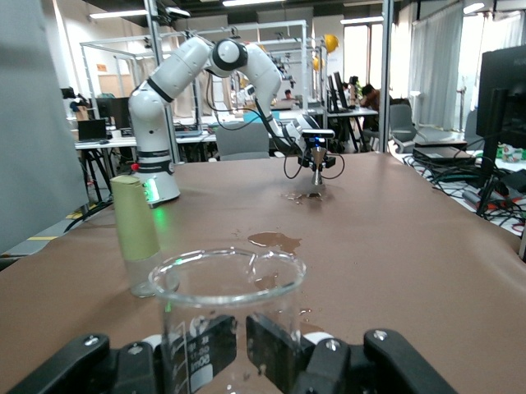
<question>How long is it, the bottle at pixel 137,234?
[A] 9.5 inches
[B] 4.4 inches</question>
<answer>A</answer>
